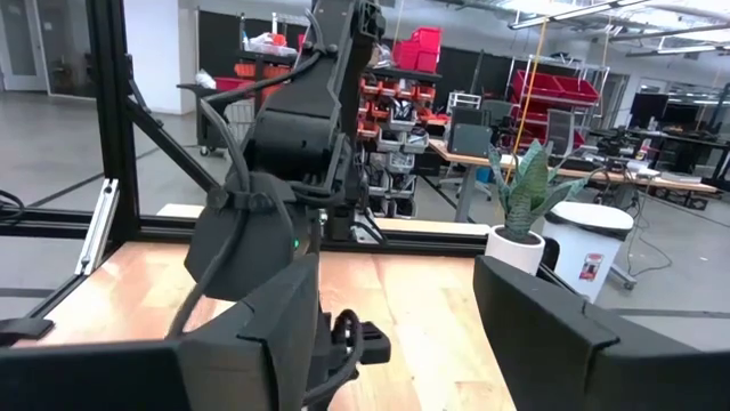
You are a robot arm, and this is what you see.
Between the point at (114, 136) and the point at (54, 27), the nearer to the camera turns out to be the point at (114, 136).
The point at (356, 215) is at a depth of 0.710 m.
The estimated distance from the point at (155, 230) to the point at (116, 192) is 0.092 m.
The picture puts the point at (294, 276) at a depth of 0.087 m.
The point at (116, 192) appears at a camera distance of 0.575 m.
A string stretched from the point at (54, 27) to the point at (114, 136) would measure 5.698 m.
The distance from the camera to the point at (501, 277) comes out to 0.090 m.
From where the picture was taken, the point at (155, 230) is about 0.637 m away.
